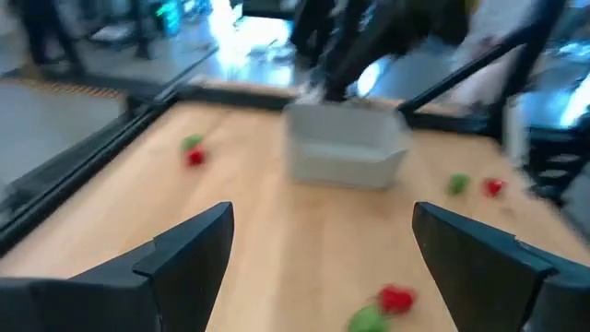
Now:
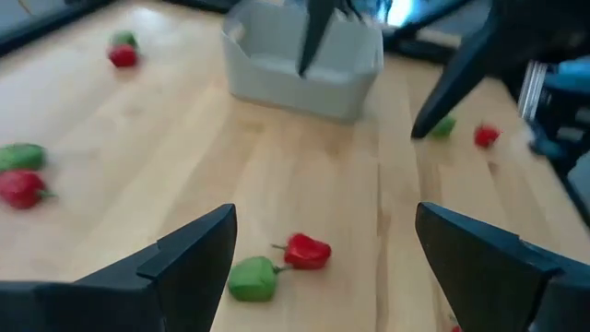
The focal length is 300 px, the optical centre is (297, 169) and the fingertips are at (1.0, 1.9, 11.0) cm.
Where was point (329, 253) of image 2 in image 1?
[416, 296]
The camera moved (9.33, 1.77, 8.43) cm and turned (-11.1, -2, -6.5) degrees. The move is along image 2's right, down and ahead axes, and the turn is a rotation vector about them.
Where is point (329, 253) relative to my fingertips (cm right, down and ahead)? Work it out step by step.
Same point in image 1: (416, 296)
Lens distortion: small
Corrected for the turn = (416, 296) rotated by (11.1, 2, 6.5) degrees = (409, 245)
Shift in x = 409 − 329 = 80 px
Pixels from centre = 409 − 297 = 112 px
Depth = (focal length × move right − pixels from centre × move ahead) / shift = (300 × 9.33 − 112 × 8.43) / 80 = (2799 − 944.16) / 80 = 1854.84 / 80 = 23.2 cm
Right of the camera = (x − centre x) × depth / focal length = (329 − 297) × 23.2 / 300 = 2.5 cm
Down from the camera = (y − centre y) × depth / focal length = (253 − 169) × 23.2 / 300 = 6.5 cm
Offset = (right, down, depth) − fingertips = (2.5, 6.5, 23.2) − (1.0, 1.9, 11.0) = (1.5, 4.6, 12.2) cm
Between the fingers? no
